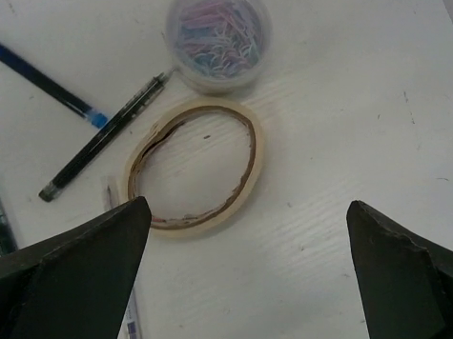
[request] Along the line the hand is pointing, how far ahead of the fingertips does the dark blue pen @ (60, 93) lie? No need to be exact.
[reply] About 11 cm
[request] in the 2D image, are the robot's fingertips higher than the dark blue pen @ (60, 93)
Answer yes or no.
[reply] No
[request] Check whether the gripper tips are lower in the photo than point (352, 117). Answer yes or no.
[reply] Yes
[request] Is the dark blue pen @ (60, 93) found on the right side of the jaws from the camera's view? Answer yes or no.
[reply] No
